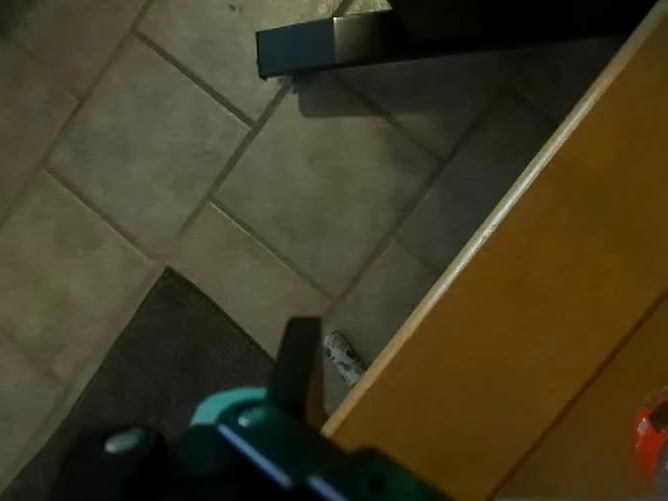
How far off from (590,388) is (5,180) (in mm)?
1658

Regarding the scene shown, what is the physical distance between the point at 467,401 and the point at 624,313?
86 millimetres

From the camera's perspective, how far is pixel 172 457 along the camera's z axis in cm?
11.4

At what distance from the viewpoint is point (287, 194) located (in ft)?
5.01

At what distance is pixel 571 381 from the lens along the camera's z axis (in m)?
0.34

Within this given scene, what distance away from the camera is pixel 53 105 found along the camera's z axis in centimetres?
168.3

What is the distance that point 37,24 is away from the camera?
168.0cm

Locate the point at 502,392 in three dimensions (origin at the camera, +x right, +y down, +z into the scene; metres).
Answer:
(0.082, 0.069, 0.352)

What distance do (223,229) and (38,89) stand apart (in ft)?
1.78

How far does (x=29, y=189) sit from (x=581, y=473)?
5.280 ft

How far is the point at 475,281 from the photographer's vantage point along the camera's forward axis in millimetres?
353

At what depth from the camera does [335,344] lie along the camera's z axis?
1.49 meters

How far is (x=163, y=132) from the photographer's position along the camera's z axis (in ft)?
5.27

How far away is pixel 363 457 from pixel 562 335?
266mm

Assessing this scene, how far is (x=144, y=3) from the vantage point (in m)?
1.60

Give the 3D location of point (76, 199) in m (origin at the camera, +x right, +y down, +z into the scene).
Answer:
(-0.571, -0.114, 1.682)

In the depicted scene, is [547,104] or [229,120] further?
[229,120]

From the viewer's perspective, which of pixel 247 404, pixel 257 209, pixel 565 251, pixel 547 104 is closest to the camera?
pixel 247 404

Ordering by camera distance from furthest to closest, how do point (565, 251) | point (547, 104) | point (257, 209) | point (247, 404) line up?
1. point (257, 209)
2. point (547, 104)
3. point (565, 251)
4. point (247, 404)

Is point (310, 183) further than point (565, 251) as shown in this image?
Yes

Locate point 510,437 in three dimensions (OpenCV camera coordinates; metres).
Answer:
(0.086, 0.091, 0.353)

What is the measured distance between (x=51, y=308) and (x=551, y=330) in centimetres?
156.6

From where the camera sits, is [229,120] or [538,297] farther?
[229,120]
